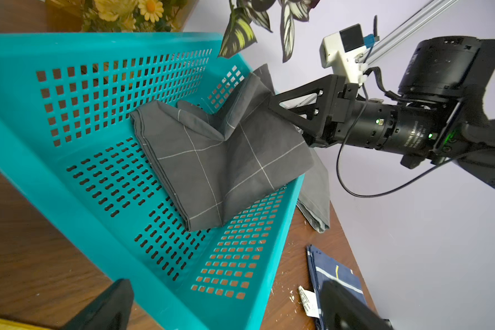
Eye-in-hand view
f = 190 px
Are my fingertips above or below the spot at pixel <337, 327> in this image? In the image, the fingertips are above the spot at pixel <337, 327>.
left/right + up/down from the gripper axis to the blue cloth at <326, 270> Shift 22.1 cm right and 28.6 cm down.
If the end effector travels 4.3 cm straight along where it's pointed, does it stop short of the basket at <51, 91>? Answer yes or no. yes
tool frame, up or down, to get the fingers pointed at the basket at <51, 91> It's up.
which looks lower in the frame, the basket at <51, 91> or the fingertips In the frame, the fingertips appear lower than the basket at <51, 91>.
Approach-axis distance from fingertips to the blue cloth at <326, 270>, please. The blue cloth at <326, 270> is 21.1 cm ahead.
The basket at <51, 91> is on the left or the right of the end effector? Left, no doubt.
